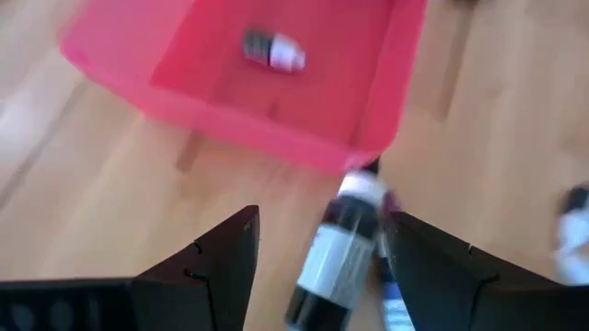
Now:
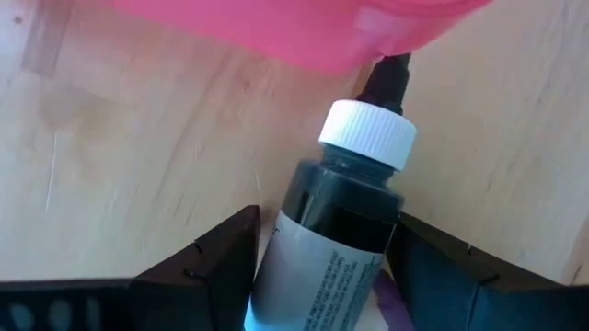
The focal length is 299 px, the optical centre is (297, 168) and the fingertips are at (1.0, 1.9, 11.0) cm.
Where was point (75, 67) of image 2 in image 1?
[202, 168]
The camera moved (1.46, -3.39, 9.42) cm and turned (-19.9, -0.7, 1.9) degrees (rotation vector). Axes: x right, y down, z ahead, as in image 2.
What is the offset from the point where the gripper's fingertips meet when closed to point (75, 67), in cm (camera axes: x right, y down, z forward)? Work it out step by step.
Same point in image 1: (202, 168)
Lens distortion: small
Corrected for the turn = (202, 168) rotated by (19.9, 0.7, -1.9) degrees = (199, 63)
Disparity in x = 199 - 75 = 124 px
Pixels from centre = 199 - 297 = -98 px
Depth = (focal length * move right - pixels from centre * move ahead) / disparity = (299 * 1.46 - (-98) * 9.42) / 124 = (436.54 - (-923.16)) / 124 = 1359.7 / 124 = 11.0 cm
Right of the camera: about -8.3 cm
Down from the camera: about -3.8 cm
From the fingertips = (right, down, depth) - fingertips = (-8.3, -3.8, 11.0) - (1.0, 1.9, 11.0) = (-9.3, -5.7, 0.0) cm
Is that point where the fingertips would close? no
